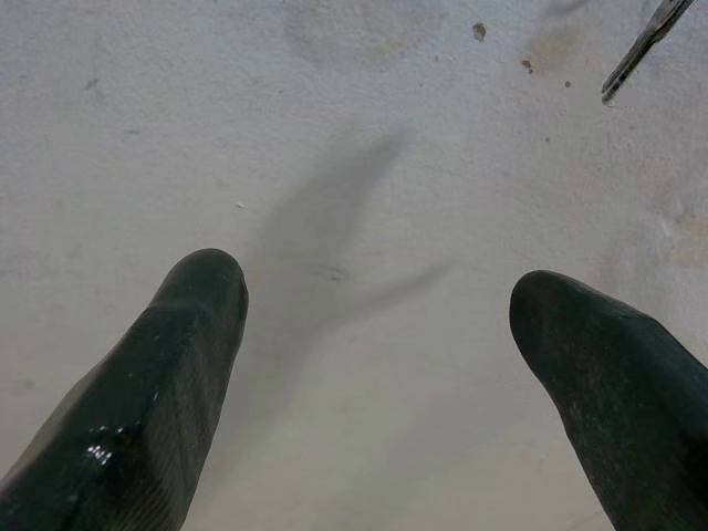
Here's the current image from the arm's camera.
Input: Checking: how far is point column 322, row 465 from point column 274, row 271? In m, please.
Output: 0.27 m.
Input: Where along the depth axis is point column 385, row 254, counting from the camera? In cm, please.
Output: 33 cm.
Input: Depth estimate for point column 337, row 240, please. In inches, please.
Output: 13 in.
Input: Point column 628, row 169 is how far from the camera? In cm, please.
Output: 30 cm.
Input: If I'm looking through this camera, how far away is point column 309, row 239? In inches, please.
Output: 13 in.
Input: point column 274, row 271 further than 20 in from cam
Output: No.
